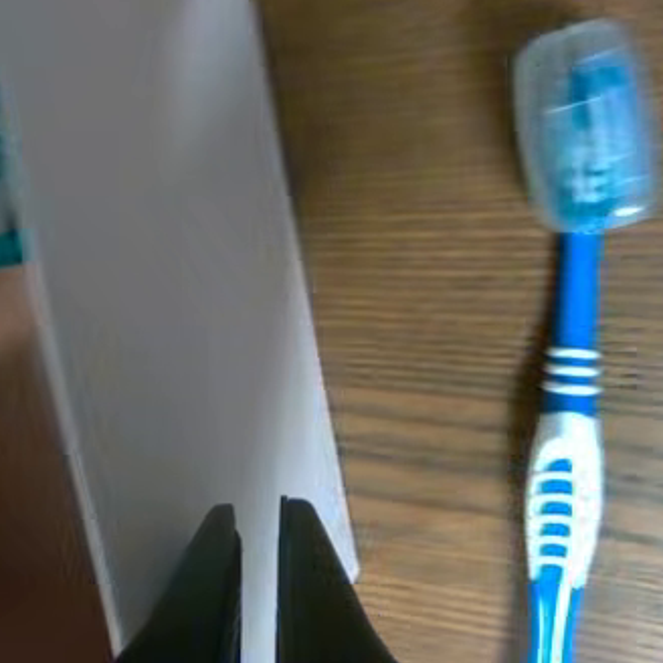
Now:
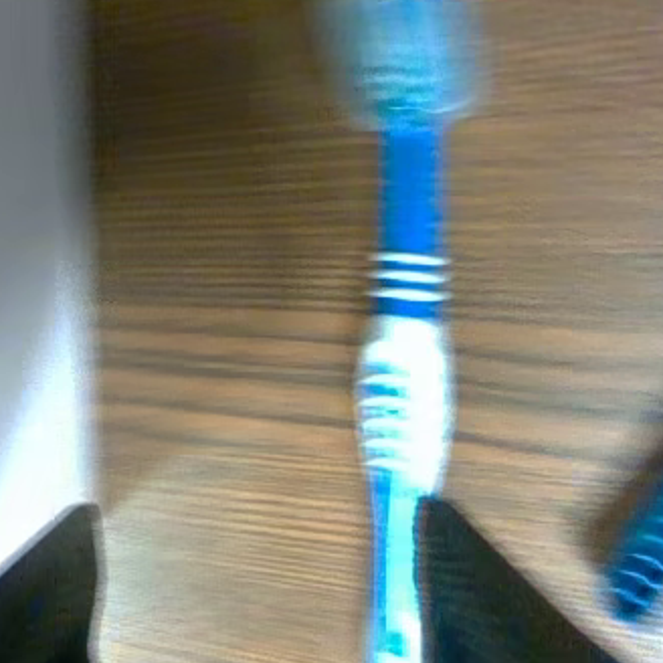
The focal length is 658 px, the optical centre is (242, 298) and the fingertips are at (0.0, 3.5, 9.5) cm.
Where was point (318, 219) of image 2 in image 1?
[482, 308]
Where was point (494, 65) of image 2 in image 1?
out of view
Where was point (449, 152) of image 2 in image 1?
[614, 250]
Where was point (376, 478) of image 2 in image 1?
[547, 575]
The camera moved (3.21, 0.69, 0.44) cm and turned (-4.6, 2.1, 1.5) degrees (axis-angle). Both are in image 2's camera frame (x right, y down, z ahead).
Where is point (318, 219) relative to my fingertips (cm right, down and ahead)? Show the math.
Same point in image 1: (482, 308)
Lens distortion: small
Corrected for the turn = (482, 308) rotated by (4.6, -2.1, -1.5) degrees = (455, 249)
Disparity in x = 455 − 318 = 137 px
Pixels from centre = 455 − 242 = 213 px
Depth = (focal length × move right − pixels from centre × move ahead) / disparity = (658 × 3.21 − 213 × 0.44) / 137 = (2112.18 − 93.72) / 137 = 2018.46 / 137 = 14.7 cm
Right of the camera = (x − centre x) × depth / focal length = (318 − 242) × 14.7 / 658 = 1.7 cm
Down from the camera = (y − centre y) × depth / focal length = (219 − 298) × 14.7 / 658 = -1.8 cm
From the fingertips = (right, down, depth) − fingertips = (1.7, -1.8, 14.7) − (0.0, 3.5, 9.5) = (1.7, -5.3, 5.2) cm
Is that point where the fingertips would close? no
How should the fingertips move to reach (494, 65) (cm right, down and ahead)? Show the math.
Same point in image 1: out of view, so can't triangulate
Depth ≈ 12.7 cm
Right of the camera = (x − centre x) × depth / focal length = (494 − 242) × 12.7 / 658 = 4.9 cm
Down from the camera = (y − centre y) × depth / focal length = (65 − 298) × 12.7 / 658 = -4.5 cm
From the fingertips = (right, down, depth) − fingertips = (4.9, -4.5, 12.7) − (0.0, 3.5, 9.5) = (4.9, -8.0, 3.2) cm
Is that point where the fingertips would close? no
